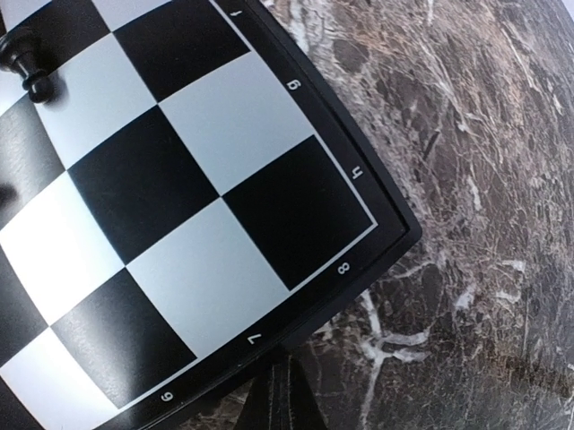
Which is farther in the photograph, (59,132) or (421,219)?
(421,219)

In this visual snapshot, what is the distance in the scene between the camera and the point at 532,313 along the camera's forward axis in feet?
0.418

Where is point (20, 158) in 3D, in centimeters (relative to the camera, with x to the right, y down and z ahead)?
(-7.1, -1.6, 6.2)

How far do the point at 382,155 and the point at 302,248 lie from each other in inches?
2.05

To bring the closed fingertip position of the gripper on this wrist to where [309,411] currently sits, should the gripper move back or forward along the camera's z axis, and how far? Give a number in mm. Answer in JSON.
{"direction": "back", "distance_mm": 30}

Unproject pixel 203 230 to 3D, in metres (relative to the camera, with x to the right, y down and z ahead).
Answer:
(-0.019, 0.004, 0.075)

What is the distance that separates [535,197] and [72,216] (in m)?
0.207

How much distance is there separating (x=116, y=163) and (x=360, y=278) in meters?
0.074

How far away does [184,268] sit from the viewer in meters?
0.073

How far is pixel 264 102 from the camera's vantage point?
0.266 ft

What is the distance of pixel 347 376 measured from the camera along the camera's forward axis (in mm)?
102

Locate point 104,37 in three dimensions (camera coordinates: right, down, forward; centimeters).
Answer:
(-5.1, -5.2, 6.9)

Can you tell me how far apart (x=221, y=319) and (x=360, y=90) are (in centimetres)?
9.4

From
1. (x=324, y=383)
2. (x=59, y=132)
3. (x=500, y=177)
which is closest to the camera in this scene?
(x=59, y=132)

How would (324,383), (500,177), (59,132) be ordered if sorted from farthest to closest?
(500,177) > (324,383) > (59,132)

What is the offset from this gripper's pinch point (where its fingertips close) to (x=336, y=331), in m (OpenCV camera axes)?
(0.020, -0.011, 0.008)

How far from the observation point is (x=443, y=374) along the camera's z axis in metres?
0.112

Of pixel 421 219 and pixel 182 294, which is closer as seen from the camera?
pixel 182 294

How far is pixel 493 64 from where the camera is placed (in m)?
0.129

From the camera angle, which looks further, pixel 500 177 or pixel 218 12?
pixel 500 177

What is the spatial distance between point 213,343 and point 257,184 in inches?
1.70

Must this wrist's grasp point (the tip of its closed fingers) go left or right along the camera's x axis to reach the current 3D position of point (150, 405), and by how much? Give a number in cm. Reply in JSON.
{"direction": "left", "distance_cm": 3.6}

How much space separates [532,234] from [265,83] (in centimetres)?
15.7

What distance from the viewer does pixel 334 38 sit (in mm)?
107

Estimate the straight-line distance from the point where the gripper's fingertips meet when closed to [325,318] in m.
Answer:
0.028

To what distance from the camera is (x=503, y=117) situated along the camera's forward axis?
0.127 m

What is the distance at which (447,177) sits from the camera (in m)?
0.115
